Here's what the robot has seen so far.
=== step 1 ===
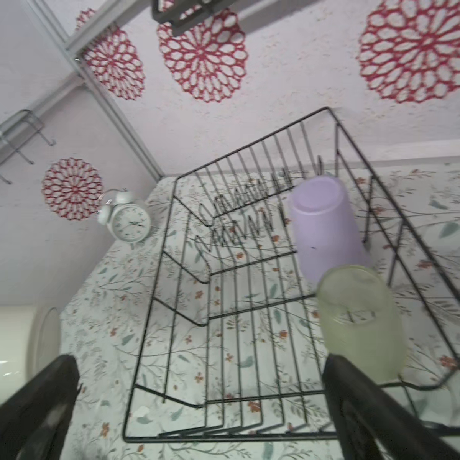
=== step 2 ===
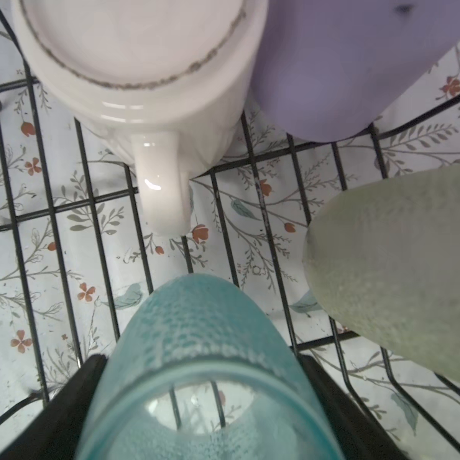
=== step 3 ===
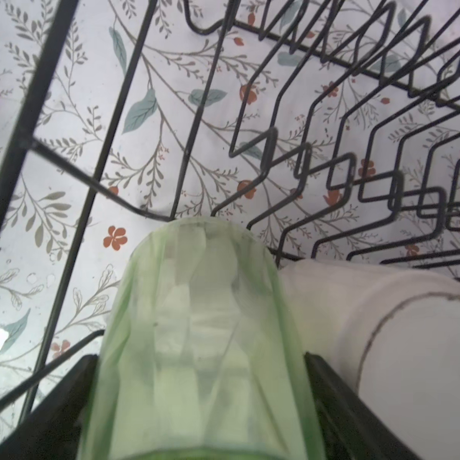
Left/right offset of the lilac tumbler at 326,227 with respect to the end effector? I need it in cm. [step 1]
Right 14.1 centimetres.
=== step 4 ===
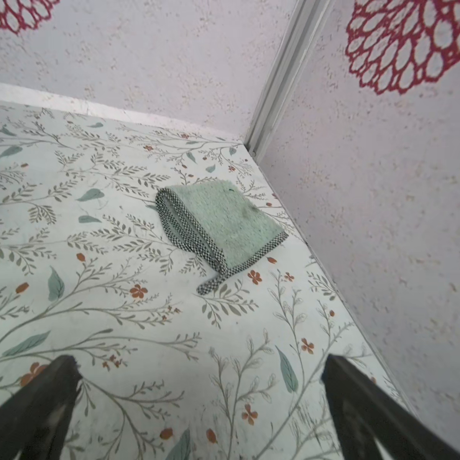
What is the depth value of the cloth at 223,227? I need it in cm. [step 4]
About 30.6 centimetres.
